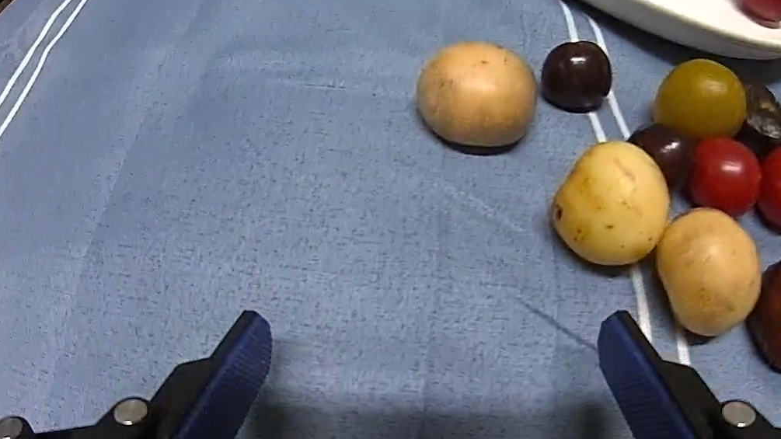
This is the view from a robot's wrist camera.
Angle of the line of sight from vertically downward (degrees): 32
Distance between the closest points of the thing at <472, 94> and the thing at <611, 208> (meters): 0.03
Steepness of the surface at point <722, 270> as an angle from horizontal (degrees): 30
